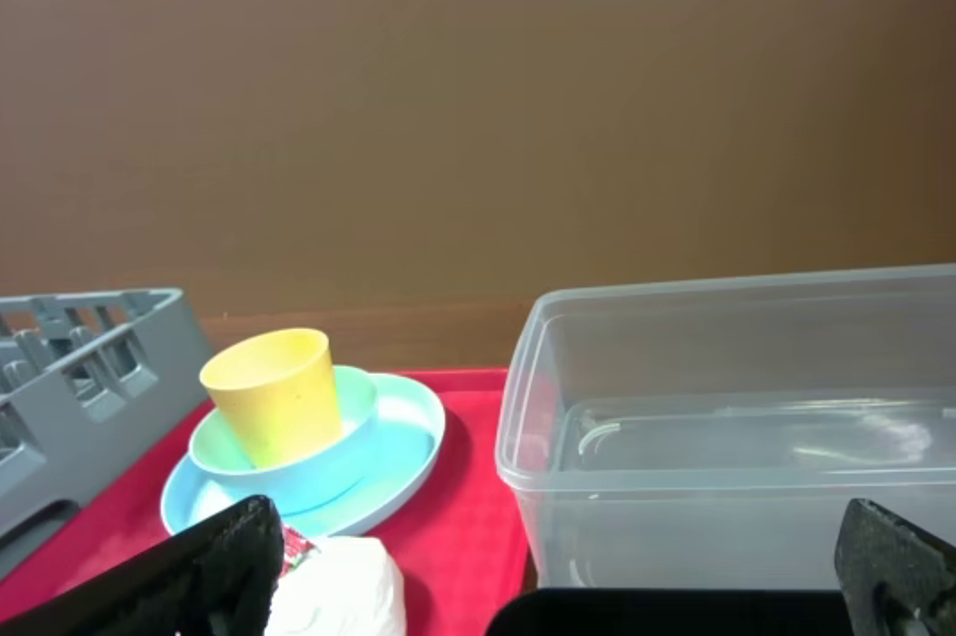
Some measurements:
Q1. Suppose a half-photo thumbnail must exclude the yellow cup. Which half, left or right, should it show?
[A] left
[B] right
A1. [B] right

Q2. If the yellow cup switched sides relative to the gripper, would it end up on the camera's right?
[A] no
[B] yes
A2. [B] yes

